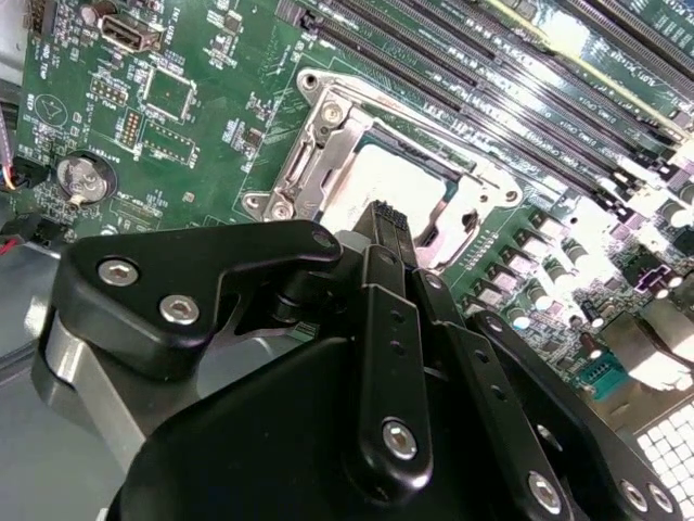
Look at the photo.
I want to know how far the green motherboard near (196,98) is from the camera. 0.163 m
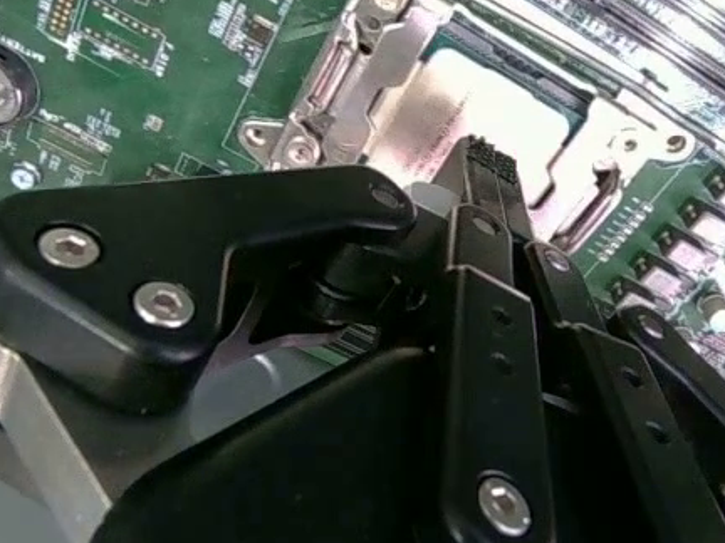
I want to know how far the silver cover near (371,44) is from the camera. 0.156 m
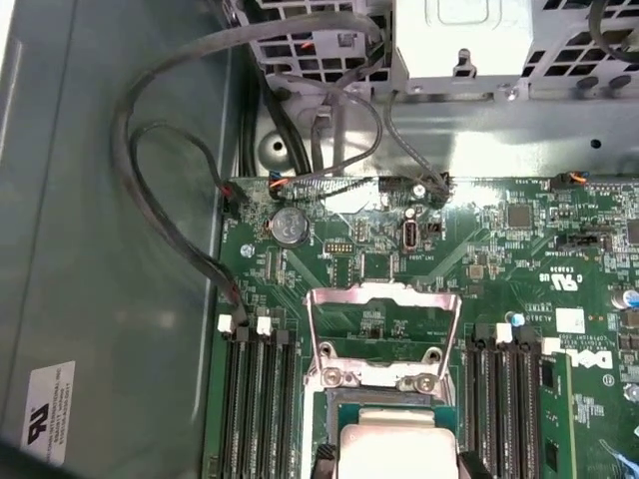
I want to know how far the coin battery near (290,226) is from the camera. 0.217 m
